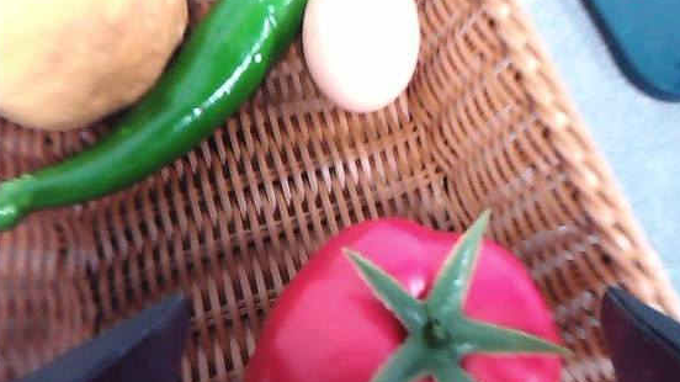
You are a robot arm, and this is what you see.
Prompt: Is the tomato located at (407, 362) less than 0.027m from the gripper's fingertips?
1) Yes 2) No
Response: 1

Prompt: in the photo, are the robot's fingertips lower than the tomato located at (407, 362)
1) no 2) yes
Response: 1

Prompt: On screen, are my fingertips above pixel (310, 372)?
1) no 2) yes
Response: 2

